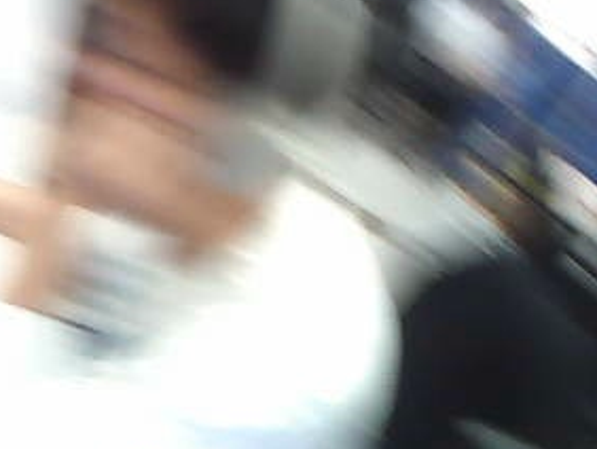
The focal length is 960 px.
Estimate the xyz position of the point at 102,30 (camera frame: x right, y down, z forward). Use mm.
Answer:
(-136, -135, 717)

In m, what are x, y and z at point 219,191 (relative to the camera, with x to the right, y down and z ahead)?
(-0.061, -0.025, 0.764)

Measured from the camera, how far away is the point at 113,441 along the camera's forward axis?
28.69 inches

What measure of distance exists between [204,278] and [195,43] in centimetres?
20.0

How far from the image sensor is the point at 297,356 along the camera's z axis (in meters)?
0.76

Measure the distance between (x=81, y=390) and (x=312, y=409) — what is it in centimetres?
17.6

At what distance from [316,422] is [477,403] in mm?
248

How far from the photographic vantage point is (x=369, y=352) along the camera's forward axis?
2.612 feet

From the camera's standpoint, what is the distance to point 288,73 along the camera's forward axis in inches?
28.11

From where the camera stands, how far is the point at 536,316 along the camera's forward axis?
0.98 meters

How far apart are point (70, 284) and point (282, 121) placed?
216mm

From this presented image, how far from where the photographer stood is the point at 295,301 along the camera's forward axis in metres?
0.78

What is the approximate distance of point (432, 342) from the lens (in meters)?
1.00

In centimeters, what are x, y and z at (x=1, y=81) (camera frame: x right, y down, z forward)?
(-43.8, -20.9, 153.0)

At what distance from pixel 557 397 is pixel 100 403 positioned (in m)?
0.46

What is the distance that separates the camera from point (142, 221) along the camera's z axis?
0.76m

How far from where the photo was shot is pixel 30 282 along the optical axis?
77.5 centimetres
